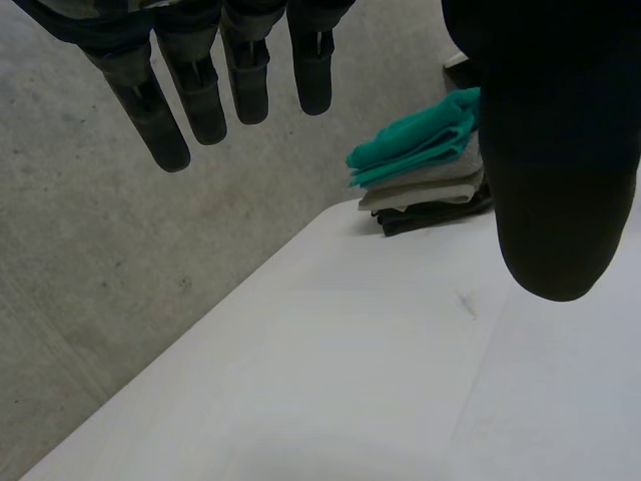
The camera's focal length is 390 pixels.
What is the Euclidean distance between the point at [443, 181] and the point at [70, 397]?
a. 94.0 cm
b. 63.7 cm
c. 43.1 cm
b. 63.7 cm
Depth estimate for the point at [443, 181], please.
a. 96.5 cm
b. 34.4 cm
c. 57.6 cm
c. 57.6 cm
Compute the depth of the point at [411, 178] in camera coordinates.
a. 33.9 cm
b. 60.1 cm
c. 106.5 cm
b. 60.1 cm
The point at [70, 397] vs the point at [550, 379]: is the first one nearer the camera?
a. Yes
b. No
b. No
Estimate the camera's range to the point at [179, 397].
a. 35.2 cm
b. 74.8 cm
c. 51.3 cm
c. 51.3 cm
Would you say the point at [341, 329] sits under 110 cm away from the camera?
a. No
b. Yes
b. Yes
